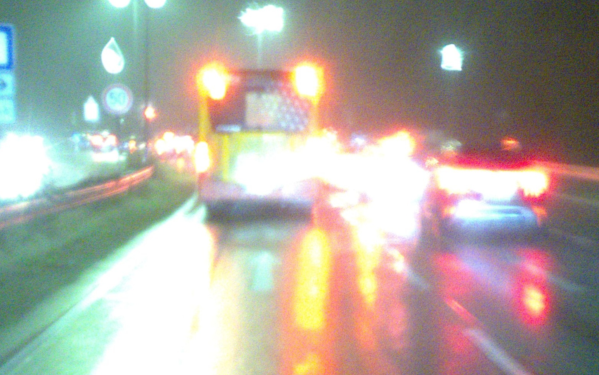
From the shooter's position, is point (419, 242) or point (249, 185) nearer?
point (249, 185)

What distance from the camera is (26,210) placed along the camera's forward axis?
17.2m

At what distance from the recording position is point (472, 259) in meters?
20.8

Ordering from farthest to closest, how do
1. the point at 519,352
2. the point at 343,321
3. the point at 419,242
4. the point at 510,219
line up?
the point at 419,242 → the point at 510,219 → the point at 343,321 → the point at 519,352

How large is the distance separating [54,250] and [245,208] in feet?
31.1

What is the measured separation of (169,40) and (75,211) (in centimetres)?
1347

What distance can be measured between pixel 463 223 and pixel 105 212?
337 inches

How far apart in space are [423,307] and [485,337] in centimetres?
199

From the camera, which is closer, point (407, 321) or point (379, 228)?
point (407, 321)

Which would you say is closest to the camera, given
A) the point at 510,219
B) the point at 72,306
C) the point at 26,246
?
the point at 72,306

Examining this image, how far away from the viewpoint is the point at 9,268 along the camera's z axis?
1490 cm

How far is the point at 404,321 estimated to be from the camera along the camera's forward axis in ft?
39.5

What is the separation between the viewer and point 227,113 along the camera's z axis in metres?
27.0

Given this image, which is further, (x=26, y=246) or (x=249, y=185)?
(x=249, y=185)

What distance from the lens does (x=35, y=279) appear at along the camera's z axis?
1448cm

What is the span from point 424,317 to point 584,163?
42464mm

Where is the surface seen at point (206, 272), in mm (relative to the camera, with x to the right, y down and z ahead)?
(-1892, 1713, 27138)

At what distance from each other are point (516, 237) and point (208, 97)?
45.8 ft

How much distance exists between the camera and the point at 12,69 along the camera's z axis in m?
17.5

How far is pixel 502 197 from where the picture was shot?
20.8 meters

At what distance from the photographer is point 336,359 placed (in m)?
9.71

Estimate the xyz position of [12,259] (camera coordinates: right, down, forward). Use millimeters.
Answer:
(-3321, 828, 15441)

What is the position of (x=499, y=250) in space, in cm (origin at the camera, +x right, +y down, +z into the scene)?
(307, 95, 2045)
